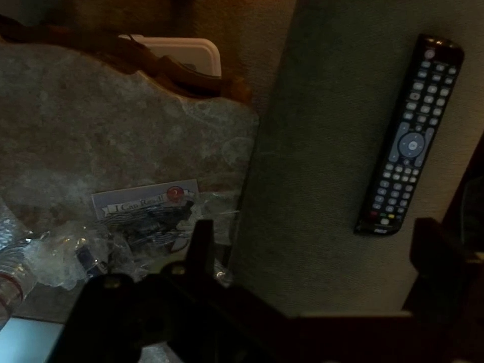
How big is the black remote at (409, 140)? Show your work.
Physical span ≈ 20.9 cm
Opposite edges: (378, 234), (444, 38)
Span in pixels = √((444 − 378)² + (234 − 38)²) = 207 px
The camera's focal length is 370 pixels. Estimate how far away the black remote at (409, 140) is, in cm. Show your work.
Depth = focal length × physical span ÷ span in pixels = 370 × 20.9 ÷ 207 = 37.4 cm
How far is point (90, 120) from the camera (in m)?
0.51
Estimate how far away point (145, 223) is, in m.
0.54
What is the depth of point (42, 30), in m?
0.60
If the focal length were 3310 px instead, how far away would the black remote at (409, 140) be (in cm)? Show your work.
Depth = focal length × physical span ÷ span in pixels = 3310 × 20.9 ÷ 207 = 334.2 cm
